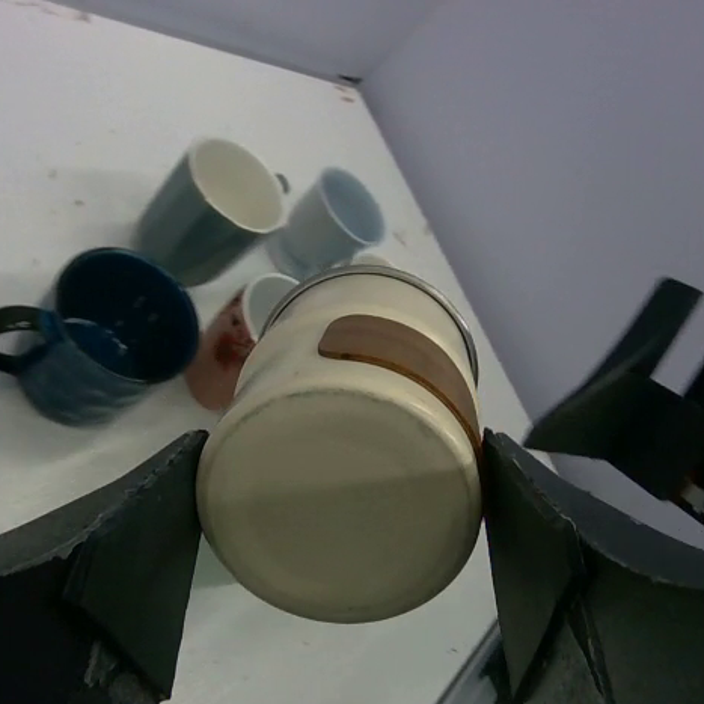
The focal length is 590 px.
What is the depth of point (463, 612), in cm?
57.4
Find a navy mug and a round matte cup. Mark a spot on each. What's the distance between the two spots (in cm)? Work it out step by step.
Navy mug: pixel (115, 324), depth: about 40.5 cm
Round matte cup: pixel (229, 339), depth: about 39.6 cm
Offset in the image plane: about 8.3 cm
Depth offset = 40.5 - 39.6 = 0.9 cm
Distance = sqrt(offset in the image plane^2 + depth offset^2) = sqrt(8.3^2 + 0.9^2) = 8.3 cm
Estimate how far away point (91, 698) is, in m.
0.085
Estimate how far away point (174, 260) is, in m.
0.434
